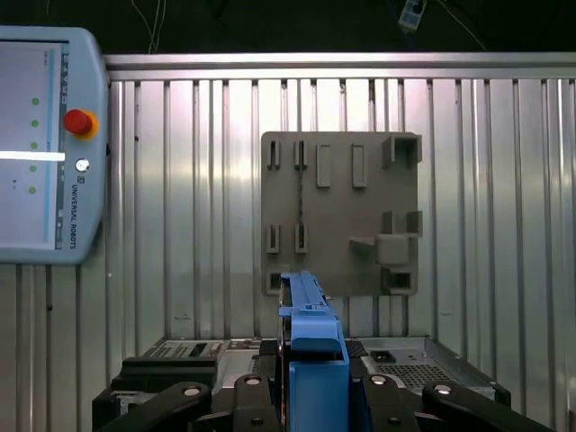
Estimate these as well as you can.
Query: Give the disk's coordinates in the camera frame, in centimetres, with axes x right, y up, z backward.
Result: (0.9, -4.6, -12.9)
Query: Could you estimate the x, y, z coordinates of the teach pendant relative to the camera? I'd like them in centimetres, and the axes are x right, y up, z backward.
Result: (-30.4, 9.6, -44.6)
